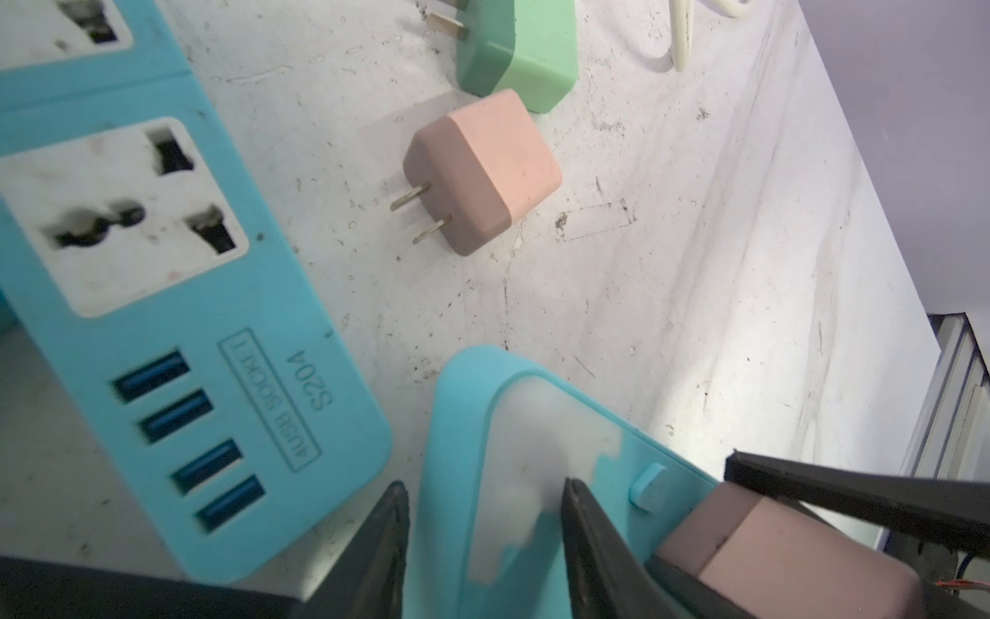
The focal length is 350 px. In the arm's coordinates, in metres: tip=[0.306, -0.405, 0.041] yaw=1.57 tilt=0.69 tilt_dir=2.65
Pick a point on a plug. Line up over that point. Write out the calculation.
Plug: pixel (479, 166)
Where the gripper would land: (484, 505)
Error right in the image: about 0.003 m
Error up in the image: about 0.096 m
Image right, in the arm's axes = (cos(yaw), sin(yaw)) = (cos(1.57), sin(1.57)) = (0.001, 1.000)
Image up, in the arm's axes = (-sin(yaw), cos(yaw)) = (-1.000, 0.001)
Move = error right * image right + error up * image up = 0.003 * (0.001, 1.000) + 0.096 * (-1.000, 0.001) = (-0.096, 0.003) m
Goal = tip + move = (0.306, -0.405) + (-0.096, 0.003) = (0.210, -0.402) m
Length of the move = sqrt((-0.096)^2 + 0.003^2) = 0.096 m
Lined up before the move (within 0.02 m)? 0.096 >= 0.02, so no
